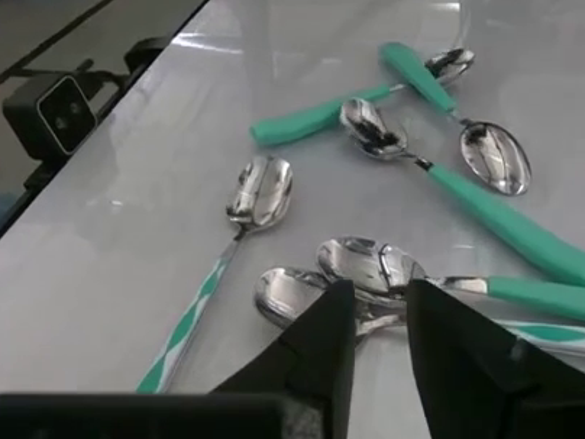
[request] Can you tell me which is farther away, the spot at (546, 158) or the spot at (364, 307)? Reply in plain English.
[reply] In this photo, of the spot at (546, 158) and the spot at (364, 307), the more distant one is the spot at (546, 158).
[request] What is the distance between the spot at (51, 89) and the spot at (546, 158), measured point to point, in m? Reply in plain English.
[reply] Between the spot at (51, 89) and the spot at (546, 158), the distance is 0.334 metres.
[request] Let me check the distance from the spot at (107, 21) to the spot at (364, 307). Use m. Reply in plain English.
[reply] The real-world distance between the spot at (107, 21) and the spot at (364, 307) is approximately 3.013 metres.
